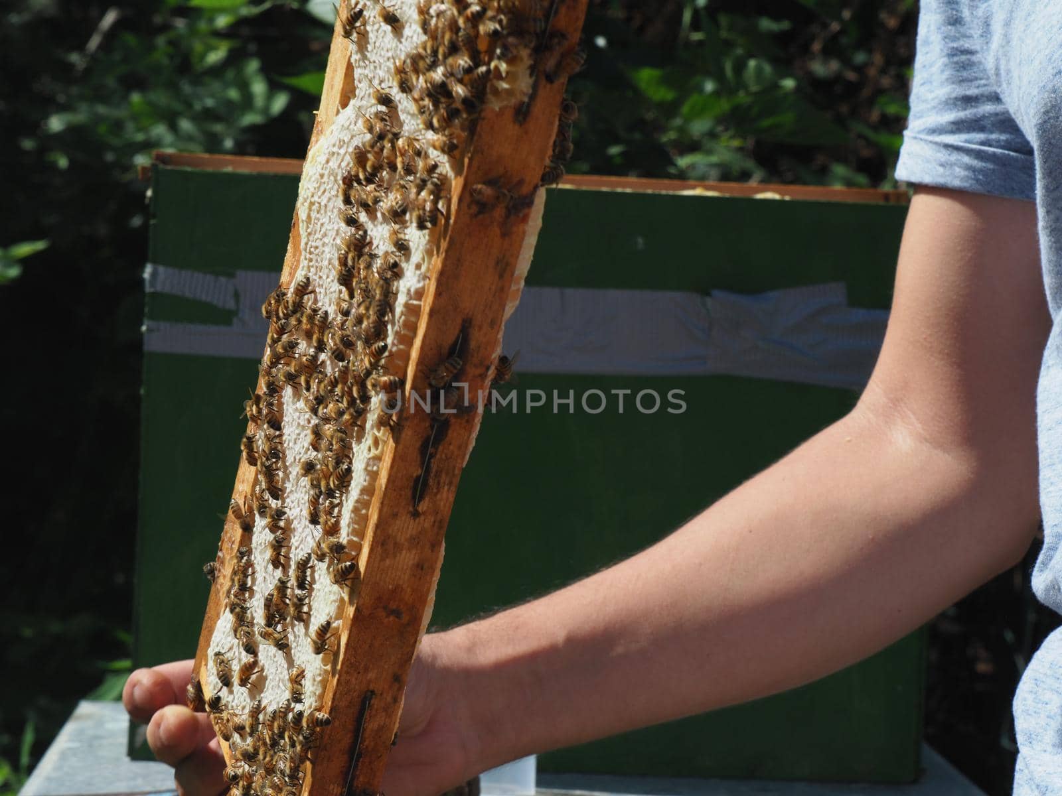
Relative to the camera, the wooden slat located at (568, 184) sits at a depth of 40.7 inches.
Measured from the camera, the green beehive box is 40.2 inches away.
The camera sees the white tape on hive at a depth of 39.9 inches.
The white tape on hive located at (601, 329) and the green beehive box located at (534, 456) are 3.6 inches apart.
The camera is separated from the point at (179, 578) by 40.4 inches.
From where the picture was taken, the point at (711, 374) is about 40.4 inches away.
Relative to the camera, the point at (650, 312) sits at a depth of 40.0 inches.
